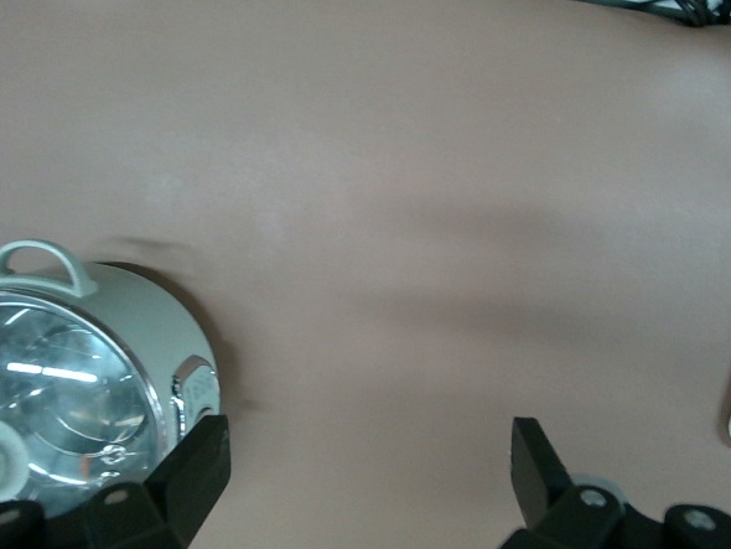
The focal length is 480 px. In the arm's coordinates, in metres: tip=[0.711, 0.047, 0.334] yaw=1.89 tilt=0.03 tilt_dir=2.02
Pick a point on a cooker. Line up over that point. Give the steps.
Cooker: pixel (87, 368)
Where the gripper would land: (381, 294)
Offset right in the picture ≈ -0.283 m
Offset up in the picture ≈ -0.060 m
Picture right, in the arm's axes = (cos(yaw), sin(yaw)) = (cos(1.89), sin(1.89)) = (-0.314, 0.949)
Picture up, in the arm's axes = (-sin(yaw), cos(yaw)) = (-0.949, -0.314)
Move = offset right · picture right + offset up · picture up = -0.283 · (-0.314, 0.949) + (-0.060) · (-0.949, -0.314) = (0.146, -0.250) m
Target = tip + move = (0.711, 0.047) + (0.146, -0.250) = (0.857, -0.203) m
Length of the move = √(0.146² + (-0.250)²) = 0.290 m
Lined up to begin with (within 0.02 m)? 0.290 ≥ 0.02, so no
